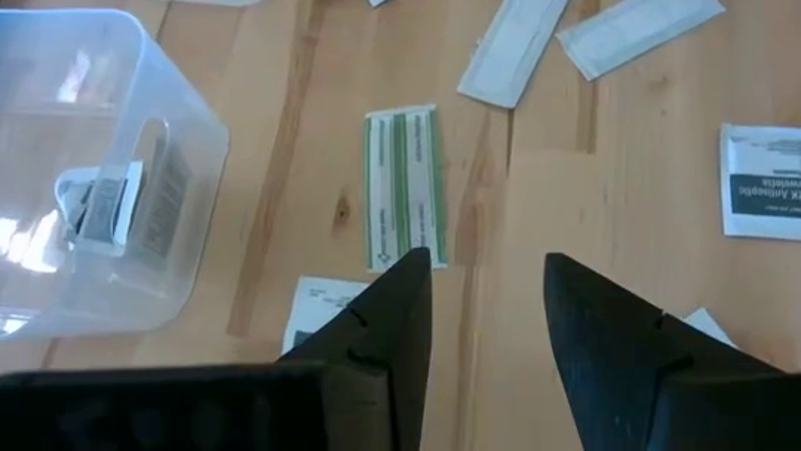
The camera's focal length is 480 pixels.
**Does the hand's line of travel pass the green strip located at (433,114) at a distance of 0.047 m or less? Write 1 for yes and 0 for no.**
1

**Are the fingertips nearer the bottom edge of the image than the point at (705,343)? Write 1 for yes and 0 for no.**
0

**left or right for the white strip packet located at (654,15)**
right

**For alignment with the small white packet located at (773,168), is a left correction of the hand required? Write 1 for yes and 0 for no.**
0

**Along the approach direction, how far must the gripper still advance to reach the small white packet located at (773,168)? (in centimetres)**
12.5 cm

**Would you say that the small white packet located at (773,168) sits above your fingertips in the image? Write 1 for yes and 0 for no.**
1

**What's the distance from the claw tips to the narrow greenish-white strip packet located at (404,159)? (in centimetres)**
15.4 cm

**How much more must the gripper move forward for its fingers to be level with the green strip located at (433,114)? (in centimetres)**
16.4 cm

